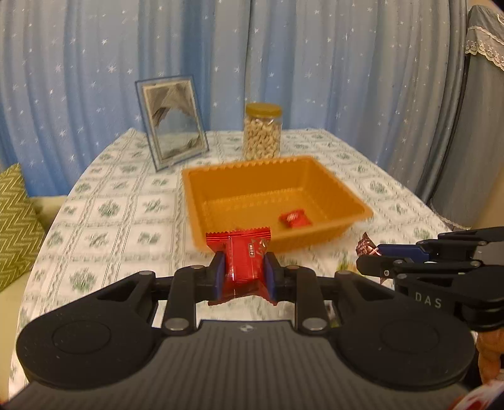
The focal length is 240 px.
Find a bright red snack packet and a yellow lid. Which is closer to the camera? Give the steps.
Bright red snack packet: at (244, 248), depth ≈ 15.4 cm
Yellow lid: at (263, 110), depth ≈ 53.2 cm
Comparison: 15.4 < 53.2
Closer to the camera: bright red snack packet
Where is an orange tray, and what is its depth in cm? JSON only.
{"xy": [233, 195], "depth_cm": 45.5}
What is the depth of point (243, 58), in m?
0.701
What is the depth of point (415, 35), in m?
0.708
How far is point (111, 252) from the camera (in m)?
0.322
